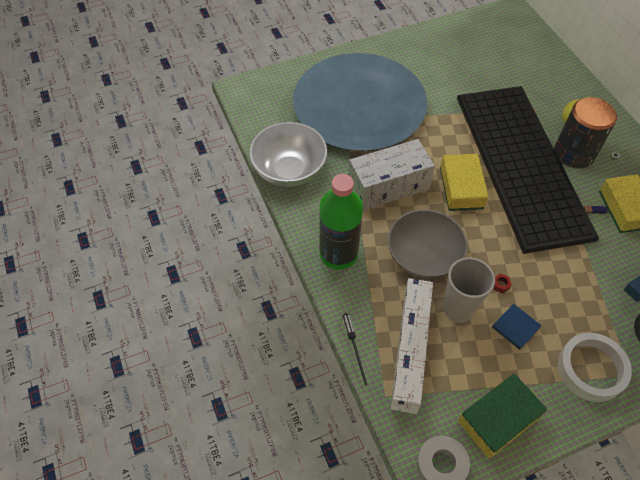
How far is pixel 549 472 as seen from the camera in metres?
1.572

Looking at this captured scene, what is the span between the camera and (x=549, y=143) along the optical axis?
117.7 cm

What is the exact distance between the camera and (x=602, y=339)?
95.9cm

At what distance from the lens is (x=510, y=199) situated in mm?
1105

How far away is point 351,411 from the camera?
1.651 meters

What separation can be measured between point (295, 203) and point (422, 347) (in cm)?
34.6

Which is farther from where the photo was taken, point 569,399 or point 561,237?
point 561,237

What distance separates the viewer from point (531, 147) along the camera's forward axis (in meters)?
1.168

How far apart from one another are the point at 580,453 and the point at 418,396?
0.922 meters

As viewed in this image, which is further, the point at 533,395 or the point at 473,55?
the point at 473,55

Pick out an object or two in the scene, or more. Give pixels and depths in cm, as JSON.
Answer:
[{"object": "bottle", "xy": [340, 224], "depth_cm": 94.0}, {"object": "screwdriver", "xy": [351, 337], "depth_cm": 97.4}]

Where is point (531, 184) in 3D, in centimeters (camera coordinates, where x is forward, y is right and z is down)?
(112.3, 36.6, -9.6)

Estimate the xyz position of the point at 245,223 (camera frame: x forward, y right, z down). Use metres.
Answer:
(1.961, -0.225, -0.050)

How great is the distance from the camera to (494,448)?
0.861 meters

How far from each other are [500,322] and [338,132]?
45.5 centimetres

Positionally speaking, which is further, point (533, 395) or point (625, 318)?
point (625, 318)

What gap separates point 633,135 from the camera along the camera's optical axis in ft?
3.965

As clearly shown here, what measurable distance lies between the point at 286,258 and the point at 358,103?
0.744 metres
